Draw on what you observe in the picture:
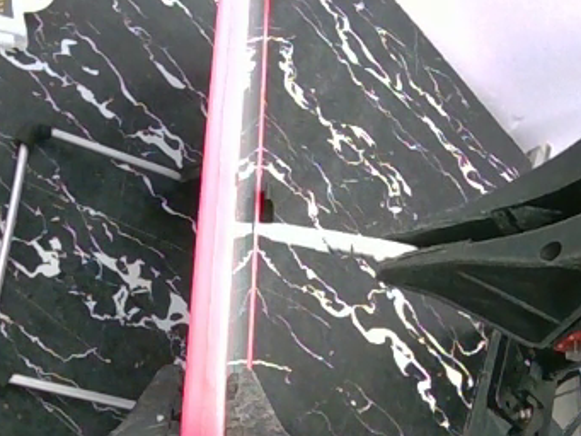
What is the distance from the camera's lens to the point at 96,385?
0.372m

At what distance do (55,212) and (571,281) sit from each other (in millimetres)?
263

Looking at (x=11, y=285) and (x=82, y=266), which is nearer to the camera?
(x=11, y=285)

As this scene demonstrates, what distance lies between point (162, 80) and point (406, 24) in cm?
35.7

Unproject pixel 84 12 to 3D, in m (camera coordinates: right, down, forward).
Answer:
(-0.135, -0.133, 0.483)

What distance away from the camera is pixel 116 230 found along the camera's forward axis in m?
0.424

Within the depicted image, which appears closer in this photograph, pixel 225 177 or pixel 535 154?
pixel 225 177

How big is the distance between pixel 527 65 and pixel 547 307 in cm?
56.4

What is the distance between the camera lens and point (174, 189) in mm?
469

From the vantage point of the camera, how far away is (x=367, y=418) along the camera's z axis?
49.5 cm

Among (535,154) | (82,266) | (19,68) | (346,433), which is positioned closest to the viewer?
(82,266)

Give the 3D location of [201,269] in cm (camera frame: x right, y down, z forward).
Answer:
(-1.4, 0.8, 11.1)

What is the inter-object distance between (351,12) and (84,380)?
474mm

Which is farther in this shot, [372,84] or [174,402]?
[372,84]

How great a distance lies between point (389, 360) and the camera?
53.8 cm

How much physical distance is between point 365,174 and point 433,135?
0.133 metres

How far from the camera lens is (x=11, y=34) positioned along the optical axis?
1.421 feet

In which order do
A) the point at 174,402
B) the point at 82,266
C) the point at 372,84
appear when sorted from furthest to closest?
the point at 372,84 > the point at 82,266 > the point at 174,402

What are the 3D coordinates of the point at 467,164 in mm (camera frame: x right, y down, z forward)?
(169, -50, 744)

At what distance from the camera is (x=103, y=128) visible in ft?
1.477

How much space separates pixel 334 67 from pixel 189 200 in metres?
0.239

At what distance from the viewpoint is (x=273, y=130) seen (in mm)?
562

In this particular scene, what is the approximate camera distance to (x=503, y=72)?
83.7cm
